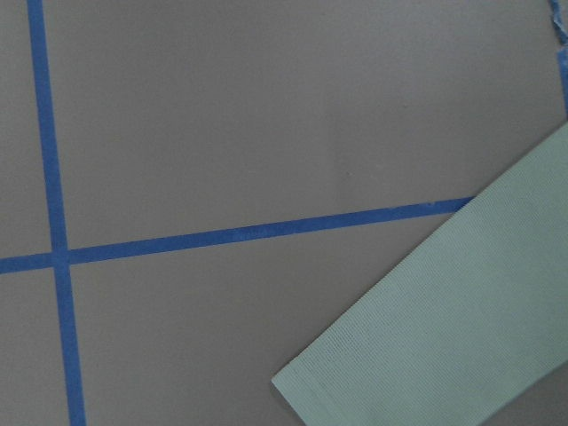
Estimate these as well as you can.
- Depth reading at the surface at [163, 22] in inches? Number only.
= 11.6
- Give me the range from the camera to the surface at [139, 343]. I need it in inches. Number only.
= 11.0
- Depth estimate for the surface at [339, 112], please. I need it in inches. Number only.
= 12.1
- Compute the norm of the vector from the surface at [139, 343] to the surface at [275, 286]. I need it in inches. Number only.
= 3.9
- What distance separates the surface at [539, 121] from the camera in inches? Number only.
= 13.0
